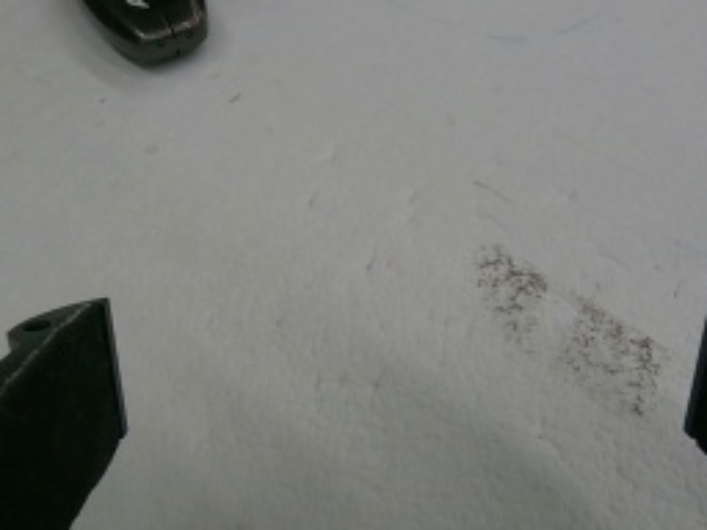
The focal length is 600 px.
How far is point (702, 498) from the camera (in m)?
0.123
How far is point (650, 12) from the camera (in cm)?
21.4
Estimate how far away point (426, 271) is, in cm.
15.6
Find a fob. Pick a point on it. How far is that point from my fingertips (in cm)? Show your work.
Where the fingertips would meet: at (386, 332), depth: about 11.2 cm
Fob: at (142, 1), depth: about 20.0 cm
Ahead = object depth - fingertip depth = 20.0 - 11.2 = 8.8 cm
Right of the fingertips: about -7.5 cm
Down from the fingertips: about -10.6 cm
Straight-line distance = sqrt(ahead^2 + right^2 + down^2) = sqrt(8.8^2 + (-7.5)^2 + (-10.6)^2) = 15.7 cm
